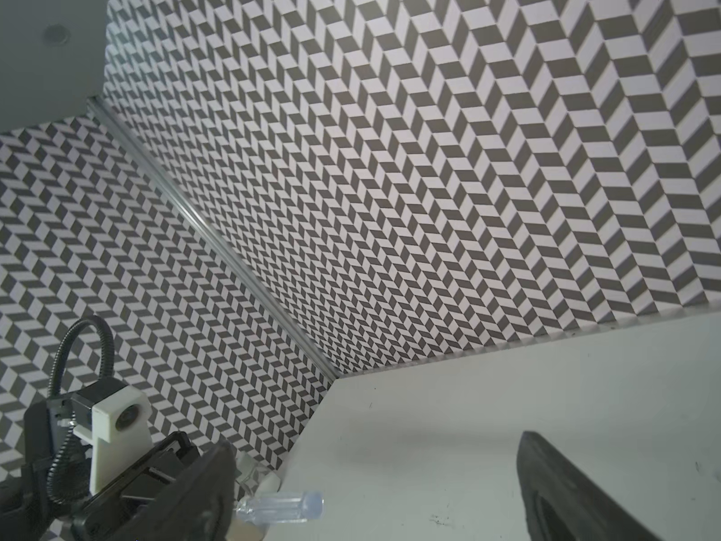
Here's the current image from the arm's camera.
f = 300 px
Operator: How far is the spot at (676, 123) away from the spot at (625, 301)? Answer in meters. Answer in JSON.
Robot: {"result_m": 0.217}
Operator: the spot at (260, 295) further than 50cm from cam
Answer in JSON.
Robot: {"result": true}
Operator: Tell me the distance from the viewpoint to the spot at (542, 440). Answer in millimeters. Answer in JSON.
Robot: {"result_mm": 84}
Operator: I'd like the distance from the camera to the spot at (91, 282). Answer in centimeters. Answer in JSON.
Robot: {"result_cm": 67.9}
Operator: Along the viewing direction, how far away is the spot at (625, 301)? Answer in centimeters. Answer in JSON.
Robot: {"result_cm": 42.1}
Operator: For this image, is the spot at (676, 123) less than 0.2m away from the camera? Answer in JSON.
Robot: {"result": false}
